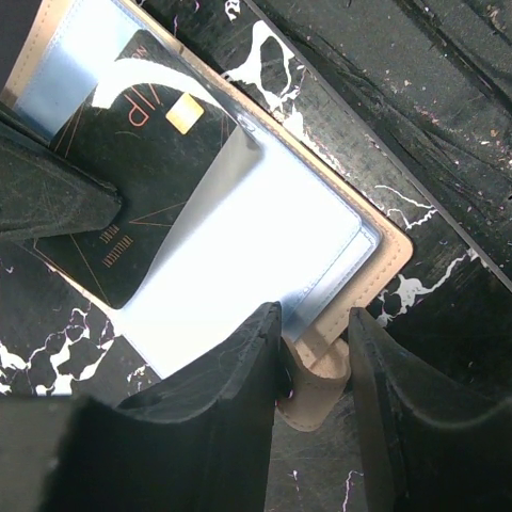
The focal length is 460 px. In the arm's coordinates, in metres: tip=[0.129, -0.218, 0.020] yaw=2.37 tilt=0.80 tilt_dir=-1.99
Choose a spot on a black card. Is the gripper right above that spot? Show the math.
Black card: at (123, 141)
Where the gripper would land: (314, 313)
Error right in the image ≈ -0.066 m
Error up in the image ≈ 0.056 m
Image right, in the arm's axes = (cos(yaw), sin(yaw)) = (cos(2.37), sin(2.37)) = (-0.717, 0.697)
Image up, in the arm's axes = (-sin(yaw), cos(yaw)) = (-0.697, -0.717)
Move = error right × image right + error up × image up = -0.066 × (-0.717, 0.697) + 0.056 × (-0.697, -0.717) = (0.008, -0.086) m
Goal = tip + move = (0.129, -0.218) + (0.008, -0.086) = (0.137, -0.304) m
Distance to move = √(0.008² + (-0.086)²) = 0.086 m
Lined up (within 0.02 m)? 0.086 ≥ 0.02, so no
